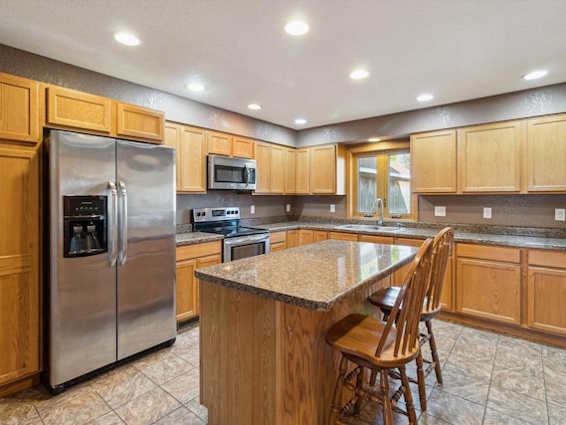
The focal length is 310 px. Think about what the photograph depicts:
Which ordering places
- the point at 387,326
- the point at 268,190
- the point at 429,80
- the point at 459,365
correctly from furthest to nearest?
the point at 268,190, the point at 429,80, the point at 459,365, the point at 387,326

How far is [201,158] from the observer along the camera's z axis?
3.63 meters

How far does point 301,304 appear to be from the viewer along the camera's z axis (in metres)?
1.26

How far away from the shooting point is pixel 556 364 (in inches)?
98.2

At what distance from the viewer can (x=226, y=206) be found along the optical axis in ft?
13.9

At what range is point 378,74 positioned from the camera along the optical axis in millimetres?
2784

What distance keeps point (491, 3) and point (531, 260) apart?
2.20m

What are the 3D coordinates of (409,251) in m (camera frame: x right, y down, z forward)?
(0.97, 0.30, 2.40)

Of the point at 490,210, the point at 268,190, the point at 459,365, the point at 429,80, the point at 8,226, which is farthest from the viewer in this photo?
the point at 268,190

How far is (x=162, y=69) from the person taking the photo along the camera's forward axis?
2688 millimetres

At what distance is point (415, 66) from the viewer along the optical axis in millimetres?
2611

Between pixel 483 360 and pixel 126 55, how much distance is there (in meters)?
3.73

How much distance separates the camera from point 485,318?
3.12 metres

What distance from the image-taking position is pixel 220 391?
167 centimetres

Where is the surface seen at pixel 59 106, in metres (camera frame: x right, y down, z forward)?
(-1.60, -0.76, 2.21)

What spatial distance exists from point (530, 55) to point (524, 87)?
32.9 inches

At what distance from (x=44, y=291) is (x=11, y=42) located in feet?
5.90

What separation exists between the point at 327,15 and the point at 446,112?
241 cm

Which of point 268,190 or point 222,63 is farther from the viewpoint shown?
point 268,190

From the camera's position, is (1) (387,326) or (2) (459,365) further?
(2) (459,365)

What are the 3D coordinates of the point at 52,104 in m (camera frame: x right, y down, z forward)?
(-1.62, -0.76, 2.18)

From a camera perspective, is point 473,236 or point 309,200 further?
point 309,200

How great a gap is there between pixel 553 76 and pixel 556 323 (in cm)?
220
